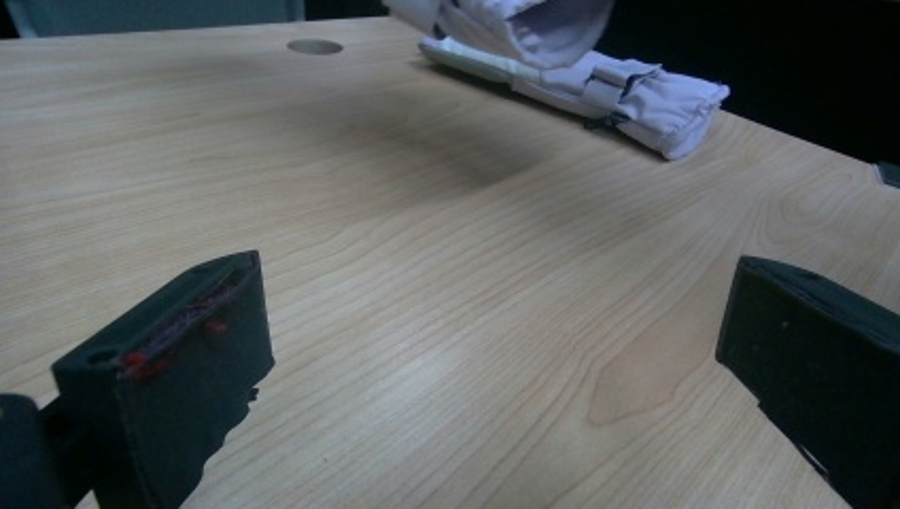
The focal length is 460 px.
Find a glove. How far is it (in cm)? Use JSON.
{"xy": [656, 104], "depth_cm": 31.2}
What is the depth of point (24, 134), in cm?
24.4
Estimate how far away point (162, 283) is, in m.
0.172
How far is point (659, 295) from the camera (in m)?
0.201
